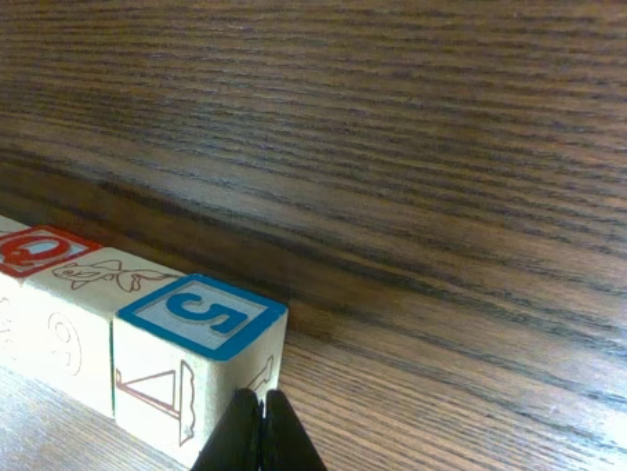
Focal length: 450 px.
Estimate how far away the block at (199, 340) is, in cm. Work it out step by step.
True span: about 4.1 cm
Edges: (159, 448), (221, 282)
Apparent span = sqrt((221 - 159)^2 + (448 - 282)^2) = 177 px
Depth = focal length * true span / apparent span = 450 * 4.1 / 177 = 10.4 cm
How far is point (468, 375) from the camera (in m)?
0.091
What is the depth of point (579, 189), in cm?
7.4
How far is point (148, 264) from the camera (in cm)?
12.3
